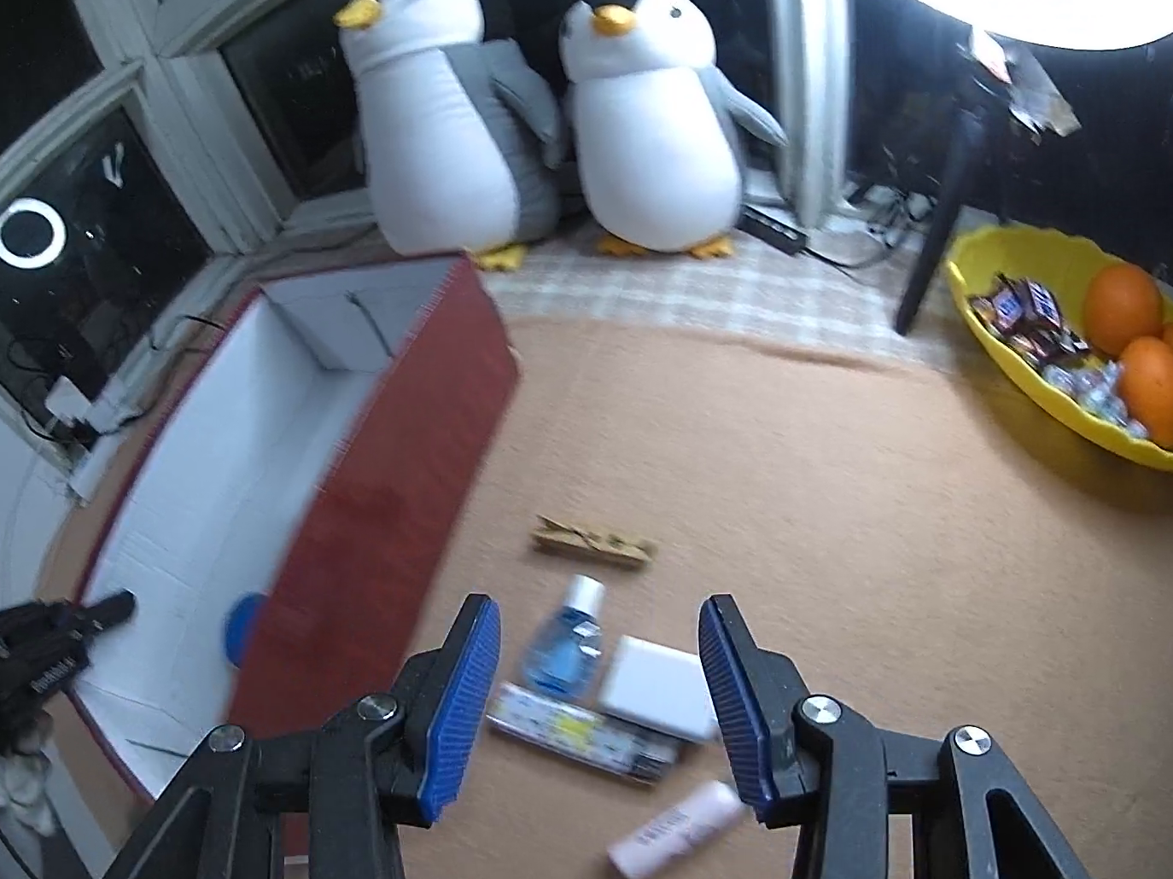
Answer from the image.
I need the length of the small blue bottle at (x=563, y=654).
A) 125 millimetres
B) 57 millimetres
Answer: B
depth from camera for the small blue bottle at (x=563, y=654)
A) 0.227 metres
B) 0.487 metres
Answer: A
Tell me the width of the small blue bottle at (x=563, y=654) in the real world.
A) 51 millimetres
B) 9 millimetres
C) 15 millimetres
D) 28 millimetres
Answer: D
